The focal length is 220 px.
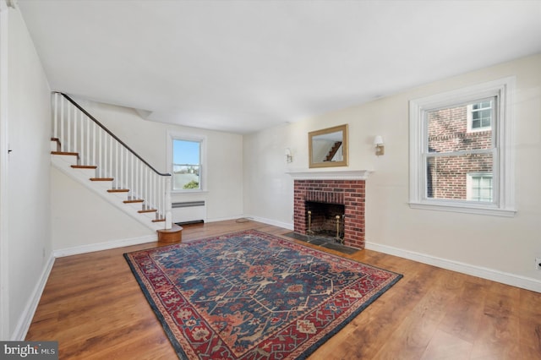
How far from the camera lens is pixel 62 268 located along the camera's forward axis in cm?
294

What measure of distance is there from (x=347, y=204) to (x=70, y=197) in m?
4.50

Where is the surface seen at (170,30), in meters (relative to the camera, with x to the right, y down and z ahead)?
(-0.91, -1.35, 2.01)

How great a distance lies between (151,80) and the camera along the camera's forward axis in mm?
3031

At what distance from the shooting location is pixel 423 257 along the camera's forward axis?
3.11 m

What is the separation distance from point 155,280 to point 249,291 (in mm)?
1152

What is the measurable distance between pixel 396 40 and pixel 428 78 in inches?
46.3

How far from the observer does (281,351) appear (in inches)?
59.6

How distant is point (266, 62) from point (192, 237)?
11.3 ft

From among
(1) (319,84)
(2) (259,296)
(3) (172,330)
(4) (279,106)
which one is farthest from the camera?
(4) (279,106)

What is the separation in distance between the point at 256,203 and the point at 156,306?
4.23 m

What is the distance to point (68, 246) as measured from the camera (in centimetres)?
344

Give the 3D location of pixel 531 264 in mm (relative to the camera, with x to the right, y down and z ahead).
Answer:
(2789, 900, 2379)

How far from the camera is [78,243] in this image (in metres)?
3.51

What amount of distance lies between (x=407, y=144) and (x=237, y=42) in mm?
2729

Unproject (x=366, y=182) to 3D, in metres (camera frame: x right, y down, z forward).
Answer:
(1.63, 0.04, 3.78)

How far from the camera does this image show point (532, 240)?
2.38 meters

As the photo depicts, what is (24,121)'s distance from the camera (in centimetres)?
187

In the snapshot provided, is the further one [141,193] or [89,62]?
[141,193]

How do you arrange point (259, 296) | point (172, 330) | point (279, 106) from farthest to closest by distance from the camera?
point (279, 106), point (259, 296), point (172, 330)

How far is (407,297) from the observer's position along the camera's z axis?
2.22m

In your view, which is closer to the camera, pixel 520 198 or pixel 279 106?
pixel 520 198

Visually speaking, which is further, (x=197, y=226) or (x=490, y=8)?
(x=197, y=226)
